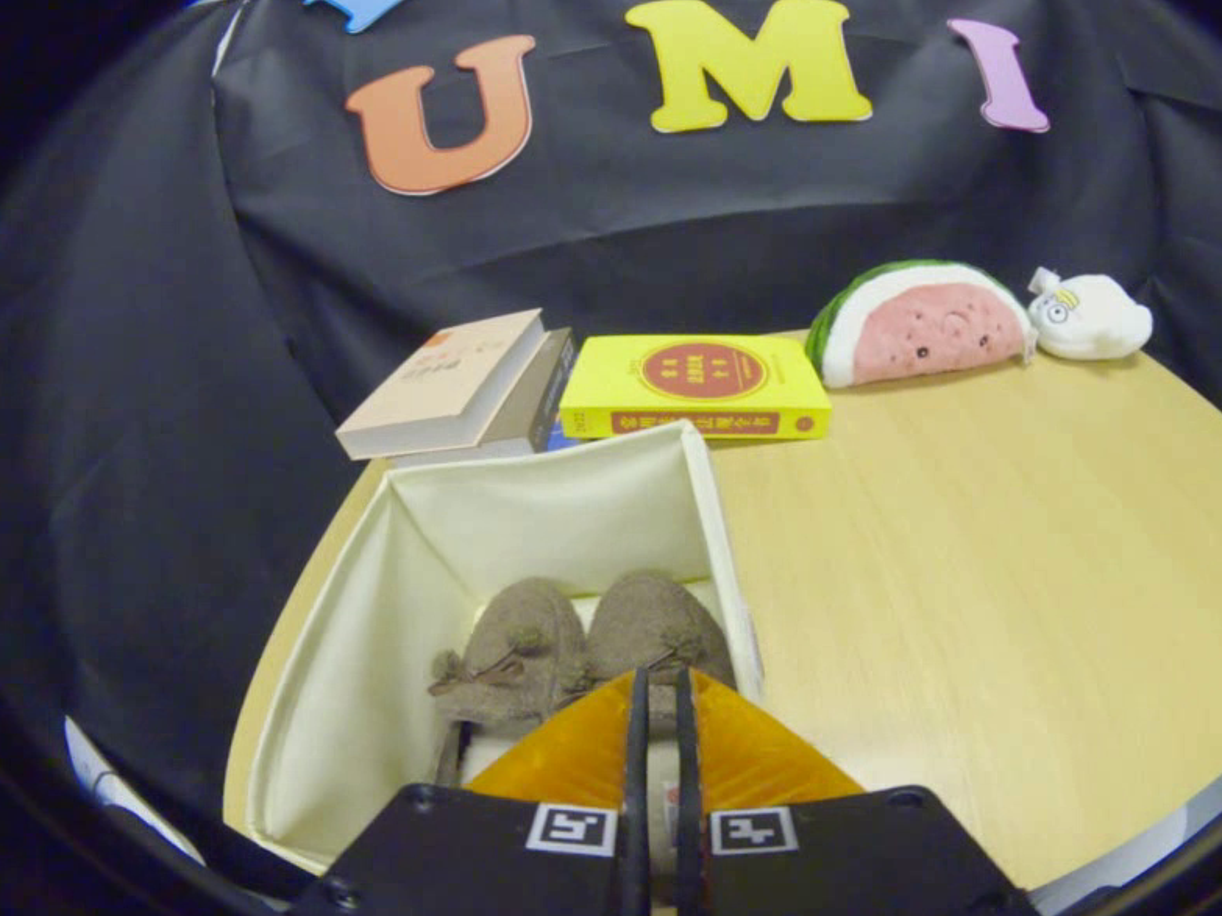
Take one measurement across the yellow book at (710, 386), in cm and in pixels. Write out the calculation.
Real span: about 26.3 cm
Opposite edges: (565, 386), (823, 386)
Apparent span = 823 - 565 = 258 px
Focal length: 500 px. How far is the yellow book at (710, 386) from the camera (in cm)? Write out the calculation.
Distance = focal length * real span / apparent span = 500 * 26.3 / 258 = 51.0 cm
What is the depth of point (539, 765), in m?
0.085
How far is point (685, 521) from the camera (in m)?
0.280
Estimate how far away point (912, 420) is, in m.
0.507
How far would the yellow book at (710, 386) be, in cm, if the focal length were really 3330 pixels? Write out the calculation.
Distance = focal length * real span / apparent span = 3330 * 26.3 / 258 = 339.5 cm
